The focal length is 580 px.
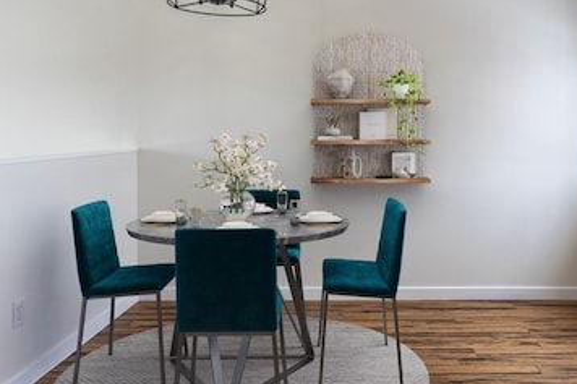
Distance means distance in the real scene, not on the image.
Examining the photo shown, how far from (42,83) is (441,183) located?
305 centimetres

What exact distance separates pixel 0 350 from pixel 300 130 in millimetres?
2339

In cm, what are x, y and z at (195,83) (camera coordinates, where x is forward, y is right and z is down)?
(440, -70, -83)

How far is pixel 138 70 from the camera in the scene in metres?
4.43

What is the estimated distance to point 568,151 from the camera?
4149 mm

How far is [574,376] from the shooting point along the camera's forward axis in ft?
9.90

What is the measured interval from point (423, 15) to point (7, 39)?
3.09m

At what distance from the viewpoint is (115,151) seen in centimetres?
422

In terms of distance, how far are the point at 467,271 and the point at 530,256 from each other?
48cm

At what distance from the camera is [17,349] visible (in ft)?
10.0

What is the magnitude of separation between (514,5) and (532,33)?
245mm

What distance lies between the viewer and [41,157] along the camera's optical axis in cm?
324

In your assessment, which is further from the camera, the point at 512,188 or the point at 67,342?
the point at 512,188

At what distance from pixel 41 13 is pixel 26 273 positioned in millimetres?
2180

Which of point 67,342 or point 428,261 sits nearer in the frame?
point 67,342

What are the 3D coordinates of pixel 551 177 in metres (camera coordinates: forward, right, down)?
(4.18, 1.97, -0.11)

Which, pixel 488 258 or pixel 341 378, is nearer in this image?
pixel 341 378

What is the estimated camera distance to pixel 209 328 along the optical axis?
2457 mm

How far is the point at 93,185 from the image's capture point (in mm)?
3821

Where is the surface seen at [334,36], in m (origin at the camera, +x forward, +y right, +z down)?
(4.23, 0.35, -1.17)

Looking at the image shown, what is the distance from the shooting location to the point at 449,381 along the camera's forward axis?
300 centimetres
